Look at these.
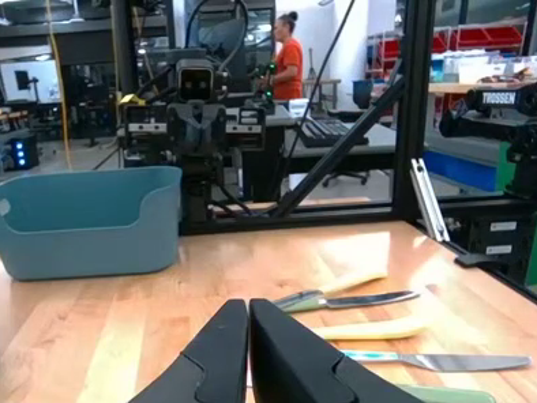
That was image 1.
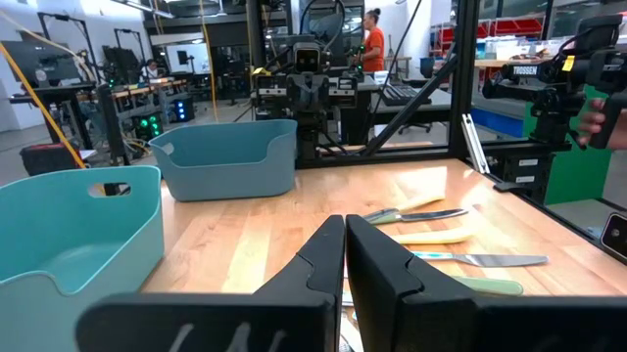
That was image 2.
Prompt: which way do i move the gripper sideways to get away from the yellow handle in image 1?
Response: left

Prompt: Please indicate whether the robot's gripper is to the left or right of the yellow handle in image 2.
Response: left

